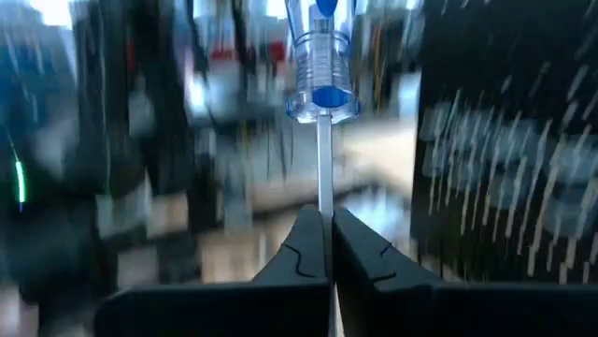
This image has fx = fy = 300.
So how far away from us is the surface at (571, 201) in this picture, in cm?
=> 22.6 centimeters
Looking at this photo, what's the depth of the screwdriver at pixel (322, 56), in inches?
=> 3.8 inches
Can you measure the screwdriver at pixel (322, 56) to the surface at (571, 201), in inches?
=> 9.6 inches
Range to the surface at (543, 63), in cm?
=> 22.8 centimeters
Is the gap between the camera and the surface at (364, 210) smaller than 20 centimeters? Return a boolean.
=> False
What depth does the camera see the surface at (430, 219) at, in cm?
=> 38.9 centimeters
